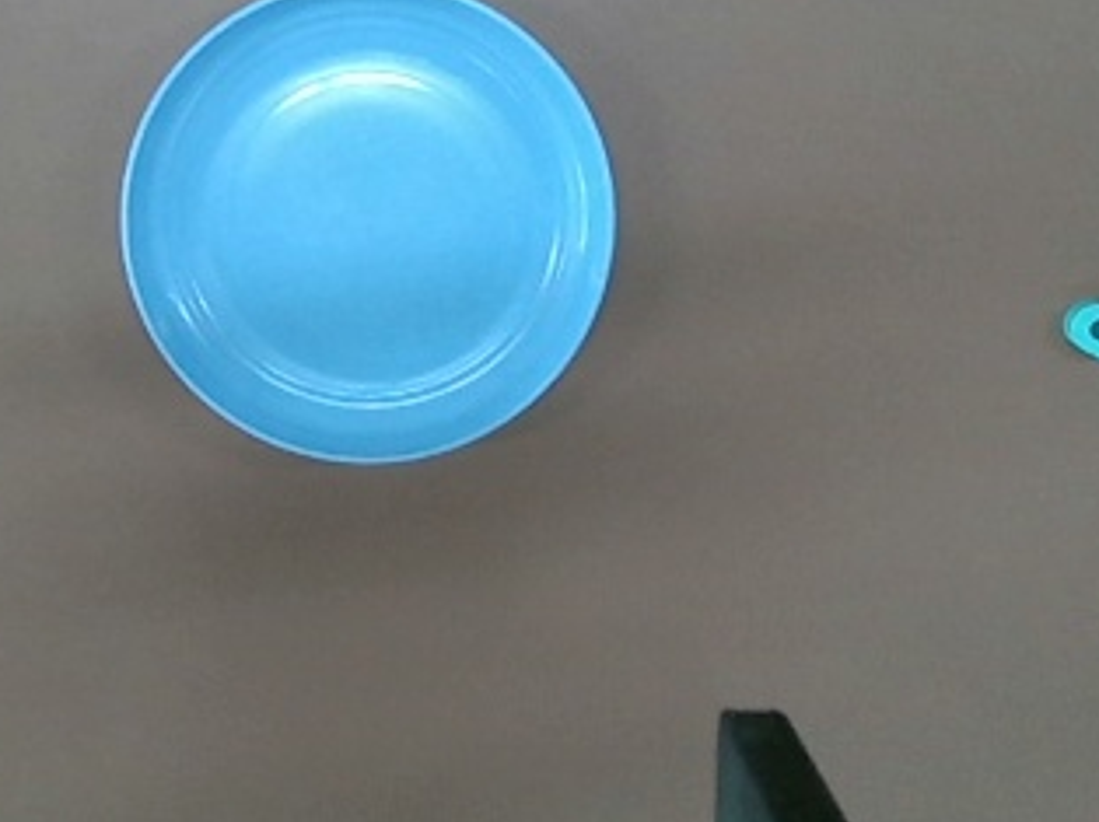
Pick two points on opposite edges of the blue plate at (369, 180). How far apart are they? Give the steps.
True size ~ 19.6 cm
Opposite edges: (124, 218), (614, 218)
Size in the image = 614 - 124 = 490 px
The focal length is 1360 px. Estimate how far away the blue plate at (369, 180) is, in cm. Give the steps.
Distance = focal length * true size / size in the image = 1360 * 19.6 / 490 = 54.4 cm
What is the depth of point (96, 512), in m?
0.582
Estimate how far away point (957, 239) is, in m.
0.572
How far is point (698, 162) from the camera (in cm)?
56.5
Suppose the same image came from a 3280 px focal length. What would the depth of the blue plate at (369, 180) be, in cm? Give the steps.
Distance = focal length * true size / size in the image = 3280 * 19.6 / 490 = 131.2 cm
